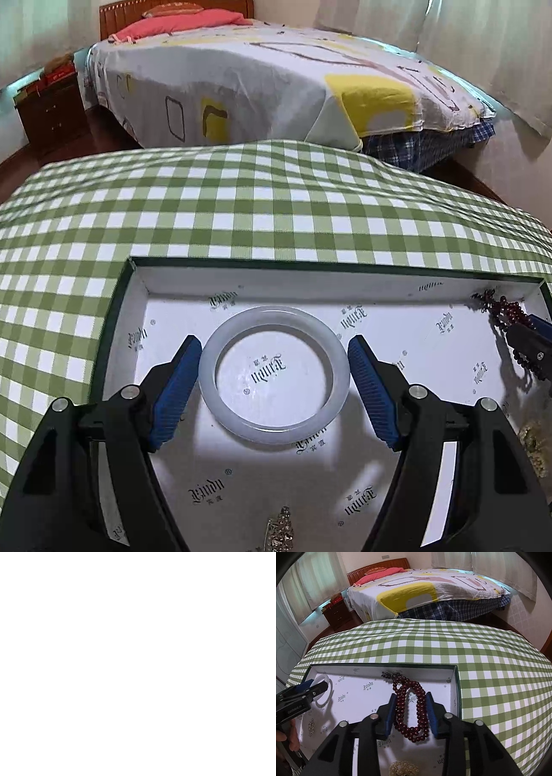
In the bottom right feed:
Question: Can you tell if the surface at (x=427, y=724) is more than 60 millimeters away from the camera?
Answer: yes

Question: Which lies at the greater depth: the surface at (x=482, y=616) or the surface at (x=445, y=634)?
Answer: The surface at (x=482, y=616) is further.

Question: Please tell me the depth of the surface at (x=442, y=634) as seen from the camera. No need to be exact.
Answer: Estimated at 200 millimeters.

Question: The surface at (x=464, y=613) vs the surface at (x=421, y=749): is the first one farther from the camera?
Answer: yes

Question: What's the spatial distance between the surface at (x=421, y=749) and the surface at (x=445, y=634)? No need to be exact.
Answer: It comes to 202 millimeters.

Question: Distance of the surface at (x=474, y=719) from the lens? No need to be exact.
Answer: Somewhere near 108 millimeters.

